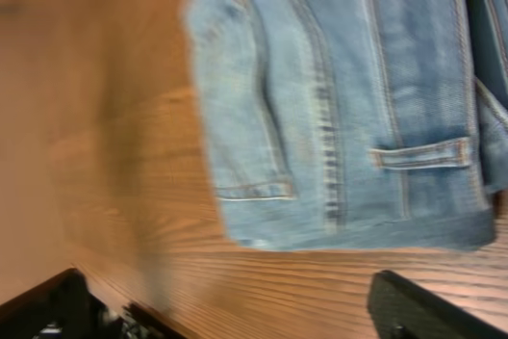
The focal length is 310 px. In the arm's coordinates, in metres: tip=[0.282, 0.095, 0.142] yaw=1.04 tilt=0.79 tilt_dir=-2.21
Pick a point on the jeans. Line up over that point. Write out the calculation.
Jeans: pixel (368, 143)
Spot straight below the gripper: (381, 182)
Error right in the picture ≈ -0.010 m
Error up in the picture ≈ 0.021 m
Picture right, in the arm's axes = (cos(yaw), sin(yaw)) = (cos(1.04), sin(1.04)) = (0.506, 0.862)
Picture up, in the arm's axes = (-sin(yaw), cos(yaw)) = (-0.862, 0.506)
Move = error right * picture right + error up * picture up = -0.010 * (0.506, 0.862) + 0.021 * (-0.862, 0.506) = (-0.023, 0.002) m
Goal = tip + move = (0.282, 0.095) + (-0.023, 0.002) = (0.259, 0.097) m
Length of the move = sqrt((-0.023)^2 + 0.002^2) = 0.023 m
Lined up already (within 0.02 m)? 0.023 >= 0.02, so no
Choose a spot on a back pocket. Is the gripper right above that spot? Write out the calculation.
Back pocket: pixel (253, 168)
Spot straight below the gripper: (381, 182)
Error right in the picture ≈ -0.087 m
Error up in the picture ≈ -0.012 m (as if seen from straight overhead; perspective puts the point's pixel above the landing spot)
Picture right, in the arm's axes = (cos(yaw), sin(yaw)) = (cos(1.04), sin(1.04)) = (0.506, 0.862)
Picture up, in the arm's axes = (-sin(yaw), cos(yaw)) = (-0.862, 0.506)
Move = error right * picture right + error up * picture up = -0.087 * (0.506, 0.862) + (-0.012) * (-0.862, 0.506) = (-0.034, -0.081) m
Goal = tip + move = (0.282, 0.095) + (-0.034, -0.081) = (0.248, 0.014) m
Length of the move = sqrt((-0.034)^2 + (-0.081)^2) = 0.088 m
Lined up (within 0.02 m)? 0.088 >= 0.02, so no
